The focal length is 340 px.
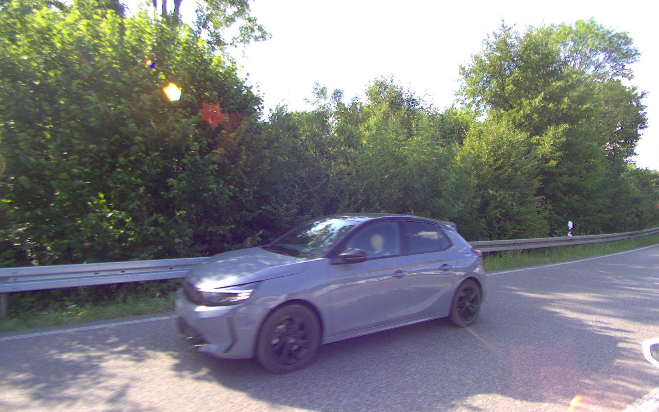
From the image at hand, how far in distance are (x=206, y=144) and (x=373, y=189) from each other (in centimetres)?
444

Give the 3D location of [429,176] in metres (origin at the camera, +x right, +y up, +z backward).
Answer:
(2.89, 0.90, -10.02)

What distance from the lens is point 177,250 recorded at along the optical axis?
20.8 ft

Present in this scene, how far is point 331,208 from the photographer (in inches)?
370

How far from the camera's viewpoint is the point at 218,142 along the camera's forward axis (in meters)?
6.60

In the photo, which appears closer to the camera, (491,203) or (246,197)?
(246,197)

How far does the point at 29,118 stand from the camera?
5.39 m

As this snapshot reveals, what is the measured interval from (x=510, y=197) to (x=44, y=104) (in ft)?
46.0

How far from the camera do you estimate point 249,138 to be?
737cm

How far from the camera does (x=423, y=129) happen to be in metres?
9.90

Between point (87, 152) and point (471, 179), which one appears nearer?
point (87, 152)

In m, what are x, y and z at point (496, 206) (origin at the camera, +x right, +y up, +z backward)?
(5.83, 0.07, -11.94)

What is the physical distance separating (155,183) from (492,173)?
38.0 ft

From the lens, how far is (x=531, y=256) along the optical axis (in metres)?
10.5

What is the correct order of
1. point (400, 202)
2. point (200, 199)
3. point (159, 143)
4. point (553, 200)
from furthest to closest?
1. point (553, 200)
2. point (400, 202)
3. point (159, 143)
4. point (200, 199)

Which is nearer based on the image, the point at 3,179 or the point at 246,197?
the point at 3,179

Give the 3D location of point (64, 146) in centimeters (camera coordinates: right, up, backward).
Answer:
(-429, 96, -541)

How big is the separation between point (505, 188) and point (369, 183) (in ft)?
22.2

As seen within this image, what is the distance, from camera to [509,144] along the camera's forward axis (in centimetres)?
1365

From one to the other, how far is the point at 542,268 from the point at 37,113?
11234 mm

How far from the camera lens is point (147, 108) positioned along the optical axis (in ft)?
19.7

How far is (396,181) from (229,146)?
456 centimetres

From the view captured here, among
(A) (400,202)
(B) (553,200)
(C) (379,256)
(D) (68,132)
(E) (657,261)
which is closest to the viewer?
(C) (379,256)
